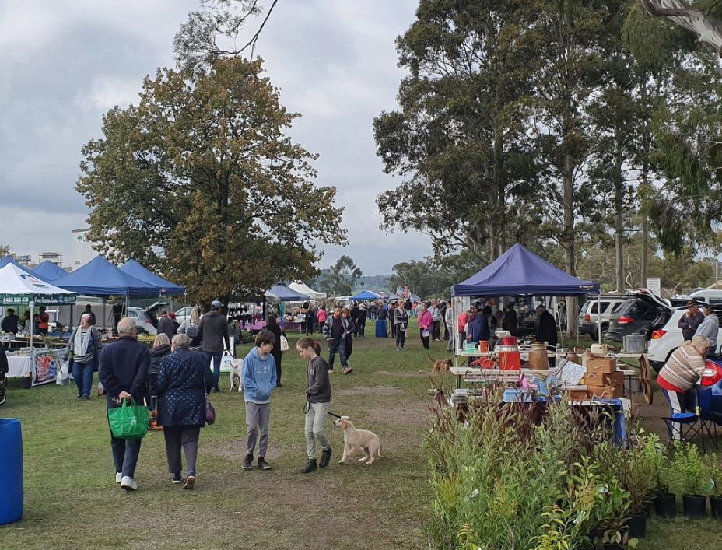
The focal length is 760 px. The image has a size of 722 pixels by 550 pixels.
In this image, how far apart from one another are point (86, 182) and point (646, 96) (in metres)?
23.6

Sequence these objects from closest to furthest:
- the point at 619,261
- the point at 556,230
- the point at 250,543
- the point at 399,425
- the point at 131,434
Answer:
the point at 250,543 → the point at 131,434 → the point at 399,425 → the point at 556,230 → the point at 619,261

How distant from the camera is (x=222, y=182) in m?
32.5

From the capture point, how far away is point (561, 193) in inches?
1293

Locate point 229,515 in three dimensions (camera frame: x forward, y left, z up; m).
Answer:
(6.55, 1.13, -2.07)

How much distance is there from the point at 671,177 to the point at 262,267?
63.7 ft

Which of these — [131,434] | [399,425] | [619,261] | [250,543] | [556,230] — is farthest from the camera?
[619,261]

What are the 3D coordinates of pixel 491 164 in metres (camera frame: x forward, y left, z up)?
(31.09, -5.33, 4.52)

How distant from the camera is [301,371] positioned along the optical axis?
18609 millimetres

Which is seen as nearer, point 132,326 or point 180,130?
point 132,326

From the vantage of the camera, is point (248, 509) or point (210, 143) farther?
point (210, 143)

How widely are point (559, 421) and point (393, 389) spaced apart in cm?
1019

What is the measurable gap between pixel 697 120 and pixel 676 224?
2.80 metres

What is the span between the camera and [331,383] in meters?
16.2

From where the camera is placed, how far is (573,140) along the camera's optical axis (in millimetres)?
28766

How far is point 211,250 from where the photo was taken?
30.0m

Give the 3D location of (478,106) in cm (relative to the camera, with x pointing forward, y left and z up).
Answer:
(3097, -480, 688)

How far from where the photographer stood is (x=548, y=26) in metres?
30.2

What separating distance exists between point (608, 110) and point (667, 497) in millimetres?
24893

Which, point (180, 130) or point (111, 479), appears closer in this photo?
point (111, 479)

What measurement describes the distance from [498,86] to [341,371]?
16369 millimetres

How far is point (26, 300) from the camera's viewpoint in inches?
664

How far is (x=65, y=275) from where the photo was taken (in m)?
23.6
